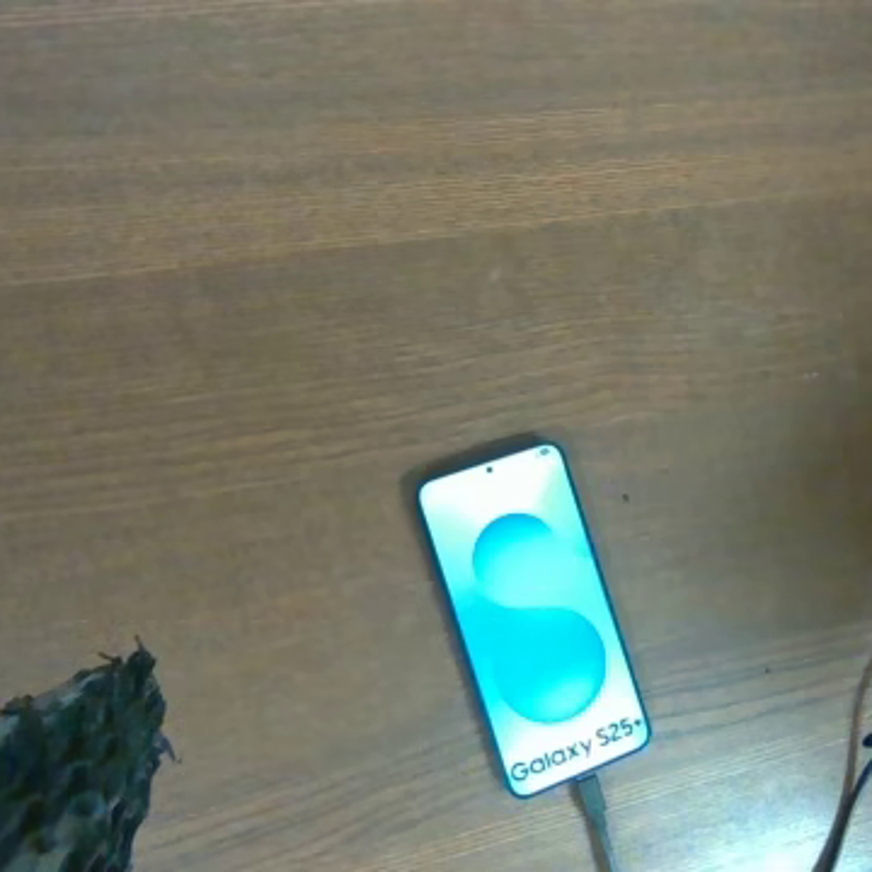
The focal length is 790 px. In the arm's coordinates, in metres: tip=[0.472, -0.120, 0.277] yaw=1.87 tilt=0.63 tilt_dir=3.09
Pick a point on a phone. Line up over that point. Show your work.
Phone: pixel (568, 718)
Where the gripper would land: (387, 584)
Offset right in the picture ≈ 0.086 m
Offset up in the picture ≈ -0.063 m
Picture right, in the arm's axes = (cos(yaw), sin(yaw)) = (cos(1.87), sin(1.87)) = (-0.295, 0.956)
Picture up, in the arm's axes = (-sin(yaw), cos(yaw)) = (-0.956, -0.295)
Move = offset right × picture right + offset up × picture up = 0.086 × (-0.295, 0.956) + (-0.063) × (-0.956, -0.295) = (0.035, 0.101) m
New position = tip + move = (0.472, -0.120) + (0.035, 0.101) = (0.507, -0.019) m
Length of the move = √(0.035² + 0.101²) = 0.107 m
Lined up before the move (within 0.02 m)? 0.107 ≥ 0.02, so no
